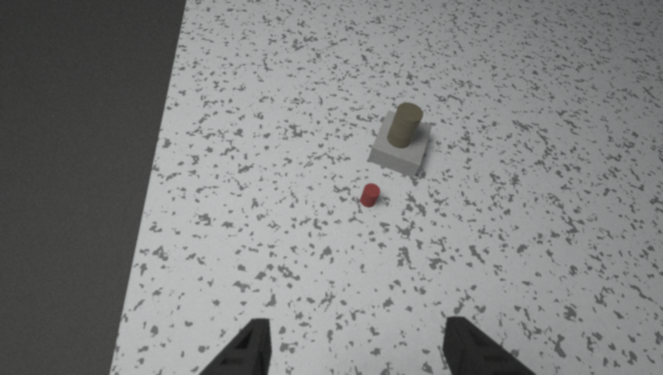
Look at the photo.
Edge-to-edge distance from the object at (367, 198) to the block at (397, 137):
4cm
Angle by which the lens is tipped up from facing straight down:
36°
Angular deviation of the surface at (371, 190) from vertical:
90°
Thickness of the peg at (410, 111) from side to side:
3cm
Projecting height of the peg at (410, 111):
4cm
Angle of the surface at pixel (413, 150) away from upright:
90°
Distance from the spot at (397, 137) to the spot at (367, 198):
8cm
